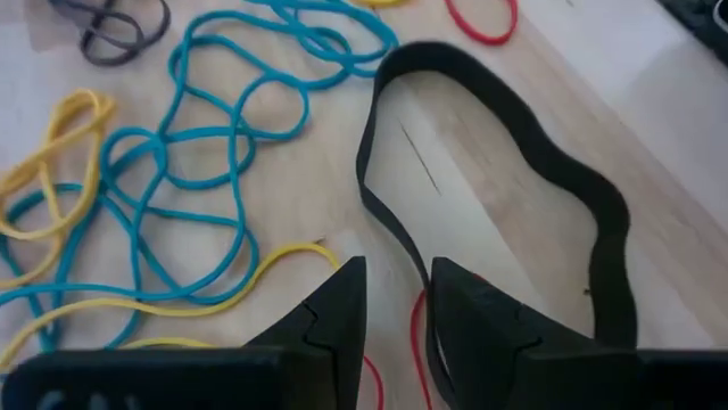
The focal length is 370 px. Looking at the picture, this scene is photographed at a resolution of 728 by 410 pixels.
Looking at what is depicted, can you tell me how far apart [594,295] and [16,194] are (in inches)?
7.78

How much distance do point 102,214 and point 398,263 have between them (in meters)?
0.101

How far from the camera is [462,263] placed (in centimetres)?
12.4

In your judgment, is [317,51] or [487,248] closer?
[487,248]

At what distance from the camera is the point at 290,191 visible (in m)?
0.131

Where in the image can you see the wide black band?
[542,148]

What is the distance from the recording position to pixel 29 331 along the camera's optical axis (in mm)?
103

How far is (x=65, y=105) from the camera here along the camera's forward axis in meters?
0.137

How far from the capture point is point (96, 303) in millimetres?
108

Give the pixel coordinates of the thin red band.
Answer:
(415, 339)

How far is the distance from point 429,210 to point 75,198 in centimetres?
12.1

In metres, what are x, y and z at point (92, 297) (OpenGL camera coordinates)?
(-0.085, -0.027, -0.112)

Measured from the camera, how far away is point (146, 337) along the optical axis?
109 millimetres

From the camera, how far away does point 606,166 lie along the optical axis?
0.465ft

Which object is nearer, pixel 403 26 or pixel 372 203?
pixel 372 203

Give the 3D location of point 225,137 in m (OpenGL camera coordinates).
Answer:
(-0.053, 0.027, -0.138)

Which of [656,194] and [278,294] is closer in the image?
[278,294]

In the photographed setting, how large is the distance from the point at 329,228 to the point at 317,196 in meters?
0.013

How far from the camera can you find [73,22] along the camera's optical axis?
15.5 cm
